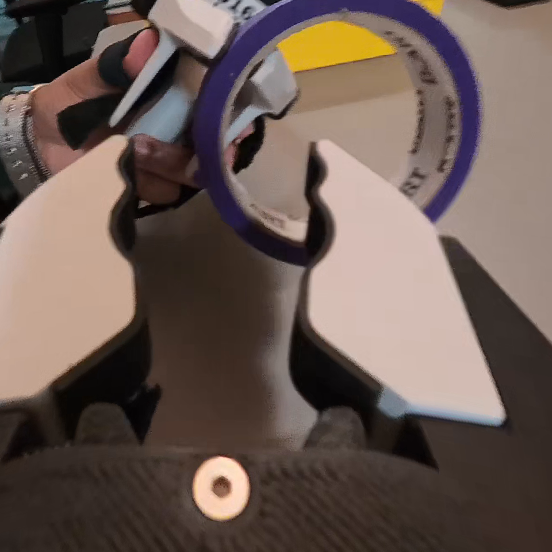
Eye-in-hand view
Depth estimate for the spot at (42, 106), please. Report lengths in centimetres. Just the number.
24.5
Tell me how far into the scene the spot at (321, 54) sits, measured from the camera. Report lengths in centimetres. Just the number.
42.2
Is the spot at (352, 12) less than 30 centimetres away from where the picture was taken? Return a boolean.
True
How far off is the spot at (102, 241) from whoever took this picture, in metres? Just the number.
0.087
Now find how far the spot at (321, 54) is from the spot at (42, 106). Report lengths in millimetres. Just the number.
280
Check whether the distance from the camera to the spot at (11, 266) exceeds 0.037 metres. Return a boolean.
True
